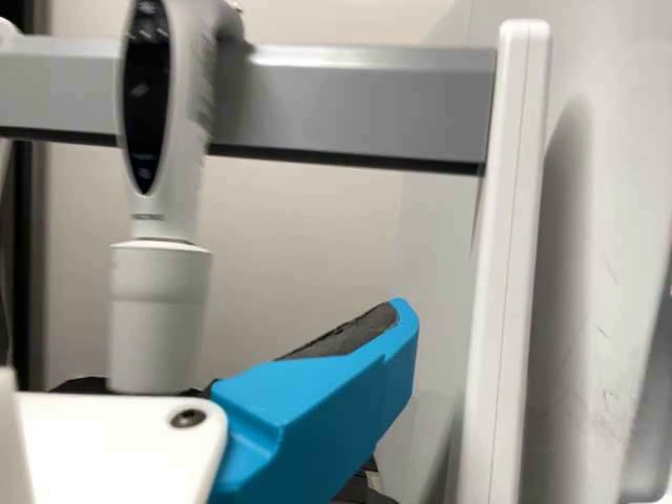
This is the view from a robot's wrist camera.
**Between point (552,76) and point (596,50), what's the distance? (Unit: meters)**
0.029 m

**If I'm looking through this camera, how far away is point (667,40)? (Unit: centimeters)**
14.8 cm

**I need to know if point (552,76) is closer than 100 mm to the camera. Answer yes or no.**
no

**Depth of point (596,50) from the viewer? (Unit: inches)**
7.2 in

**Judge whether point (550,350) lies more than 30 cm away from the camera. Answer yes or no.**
no

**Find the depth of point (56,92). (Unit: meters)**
0.223 m

